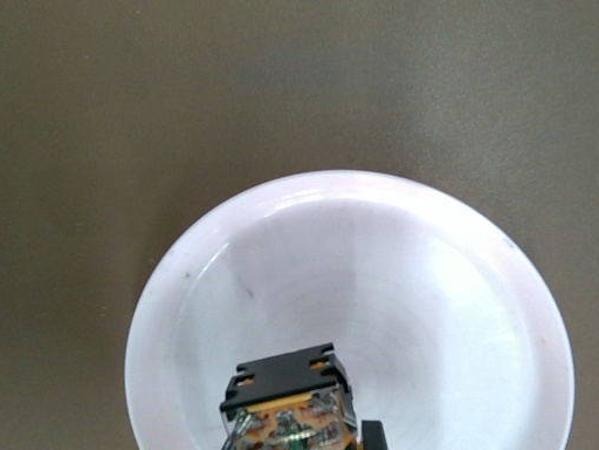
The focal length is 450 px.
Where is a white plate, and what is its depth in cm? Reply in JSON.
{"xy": [374, 264], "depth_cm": 18.9}
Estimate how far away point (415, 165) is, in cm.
18.4
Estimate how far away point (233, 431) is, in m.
0.128
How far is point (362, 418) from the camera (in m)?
0.205
